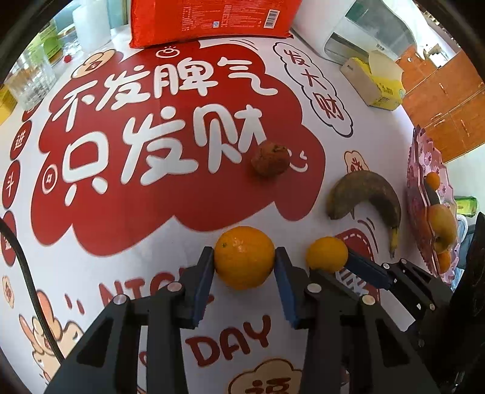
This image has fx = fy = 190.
Q: Can you tell whether the large orange at (243, 251) is broader than 0.8in? Answer yes or no.
A: Yes
Q: How far away does the large orange at (243, 251) sit from the point where this was shot?
A: It's 4.1in away.
